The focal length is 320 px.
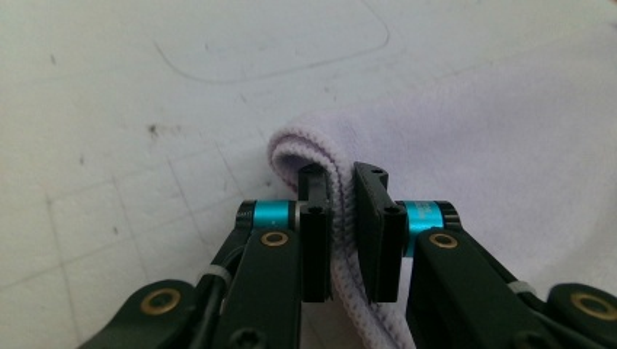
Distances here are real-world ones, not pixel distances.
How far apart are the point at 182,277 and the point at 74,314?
30 millimetres

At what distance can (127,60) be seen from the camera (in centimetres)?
14.6

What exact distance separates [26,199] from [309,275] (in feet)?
0.321

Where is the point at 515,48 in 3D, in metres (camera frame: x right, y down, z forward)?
(0.159, -0.097, 0.240)

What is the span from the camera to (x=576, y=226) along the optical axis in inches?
6.44

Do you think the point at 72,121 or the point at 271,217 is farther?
the point at 72,121

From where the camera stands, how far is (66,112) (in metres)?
0.124

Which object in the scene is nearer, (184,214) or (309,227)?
(309,227)

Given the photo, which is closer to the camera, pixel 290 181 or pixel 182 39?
pixel 290 181

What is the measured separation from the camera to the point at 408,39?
0.694 ft

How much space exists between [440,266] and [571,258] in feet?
0.408

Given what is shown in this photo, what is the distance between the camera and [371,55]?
19.2 centimetres

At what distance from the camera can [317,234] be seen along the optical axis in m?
0.079

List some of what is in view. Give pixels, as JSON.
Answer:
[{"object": "towel", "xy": [466, 153]}]

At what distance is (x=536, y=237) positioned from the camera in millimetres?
146

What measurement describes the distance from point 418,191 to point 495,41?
0.172m

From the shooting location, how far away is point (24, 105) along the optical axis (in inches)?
4.79

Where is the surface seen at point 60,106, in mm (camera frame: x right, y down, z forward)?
(-99, -27, 125)
